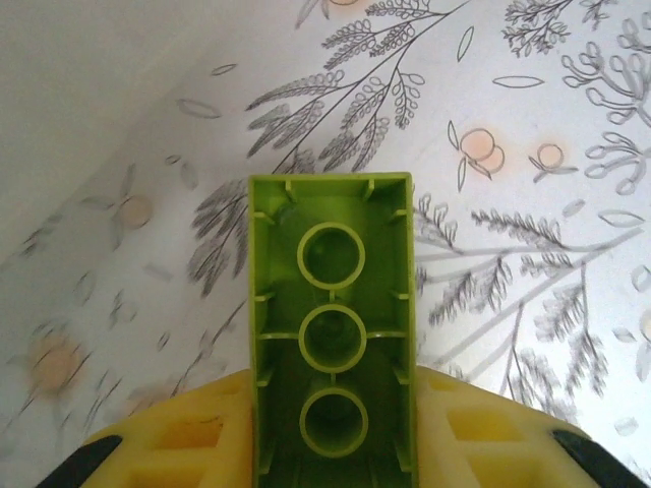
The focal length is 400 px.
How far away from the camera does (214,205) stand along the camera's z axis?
113 millimetres

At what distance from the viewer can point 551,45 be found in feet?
0.368

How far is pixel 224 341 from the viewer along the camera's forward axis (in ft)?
0.361

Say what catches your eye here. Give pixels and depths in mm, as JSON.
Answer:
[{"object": "lime brick", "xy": [333, 337], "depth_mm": 92}]

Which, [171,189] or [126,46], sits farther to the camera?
[171,189]

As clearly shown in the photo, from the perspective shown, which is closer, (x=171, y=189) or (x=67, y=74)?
(x=67, y=74)

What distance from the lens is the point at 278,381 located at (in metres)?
0.091

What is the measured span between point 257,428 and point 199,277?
0.051 metres

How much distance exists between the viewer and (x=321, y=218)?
93 millimetres

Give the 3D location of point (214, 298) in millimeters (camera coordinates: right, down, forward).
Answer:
(-32, 15, 111)

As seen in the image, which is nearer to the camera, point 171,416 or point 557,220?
point 171,416

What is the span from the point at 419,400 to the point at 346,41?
9.8 centimetres

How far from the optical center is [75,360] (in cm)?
11.1

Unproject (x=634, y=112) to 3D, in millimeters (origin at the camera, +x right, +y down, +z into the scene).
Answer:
(86, -37, 110)

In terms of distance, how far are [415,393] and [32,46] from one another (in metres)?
0.095

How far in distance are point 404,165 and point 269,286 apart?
0.169 ft

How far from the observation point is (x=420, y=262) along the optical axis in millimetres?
110

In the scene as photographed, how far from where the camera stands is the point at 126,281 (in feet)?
0.368
